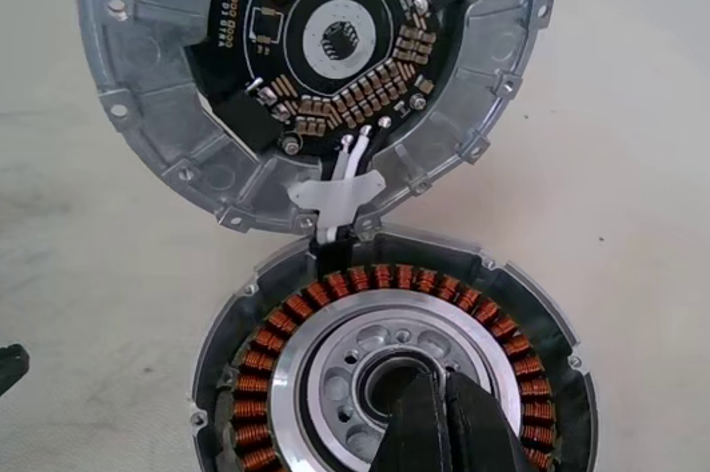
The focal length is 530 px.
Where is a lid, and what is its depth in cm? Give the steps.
Pixel: (292, 112)
Opposite edges: (110, 117), (498, 117)
Span in the image = 498 - 110 = 388 px
True span: about 8.7 cm
Depth = focal length * true span / span in the image = 530 * 8.7 / 388 = 11.9 cm
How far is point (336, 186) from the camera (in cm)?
12.7
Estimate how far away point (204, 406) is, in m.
0.117
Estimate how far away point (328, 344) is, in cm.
12.6
